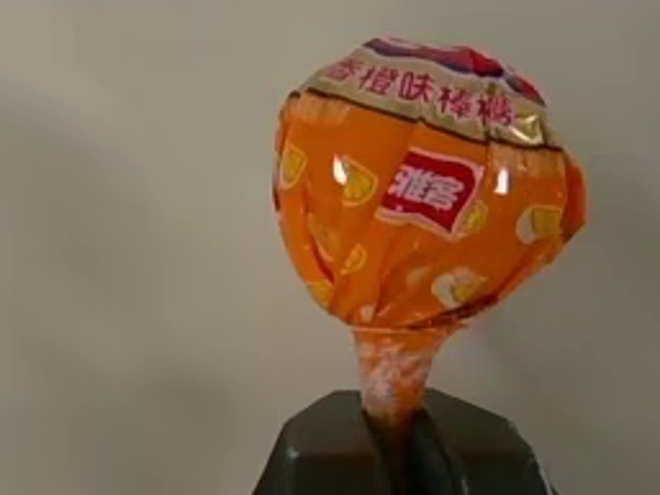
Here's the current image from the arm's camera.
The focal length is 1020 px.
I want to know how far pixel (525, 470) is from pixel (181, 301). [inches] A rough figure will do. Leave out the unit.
2
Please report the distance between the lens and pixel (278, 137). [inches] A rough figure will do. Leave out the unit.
4
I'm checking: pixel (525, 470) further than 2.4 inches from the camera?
Yes.
